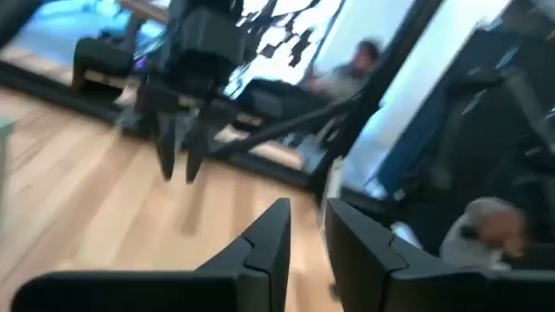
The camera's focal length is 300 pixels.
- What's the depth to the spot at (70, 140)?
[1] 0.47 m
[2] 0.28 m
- [1]
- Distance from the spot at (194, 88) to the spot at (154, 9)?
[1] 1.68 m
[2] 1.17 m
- [1]
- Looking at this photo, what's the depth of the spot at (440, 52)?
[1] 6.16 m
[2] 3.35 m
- [2]
